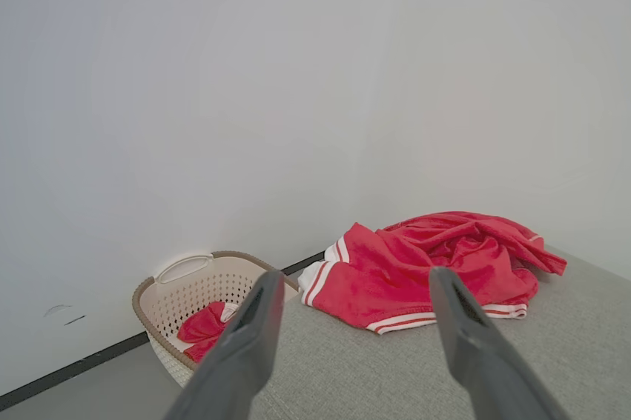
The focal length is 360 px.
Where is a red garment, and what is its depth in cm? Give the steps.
Pixel: (365, 285)
Endpoints: (300, 286), (556, 256)
Size in pixels = √((556 − 300)² + (286 − 256)²) = 258 px
True size ≈ 30.1 cm
Depth = focal length × true size ÷ size in pixels = 360 × 30.1 ÷ 258 = 42.0 cm
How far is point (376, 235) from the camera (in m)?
0.451
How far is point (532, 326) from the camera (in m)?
0.372
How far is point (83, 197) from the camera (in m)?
0.512
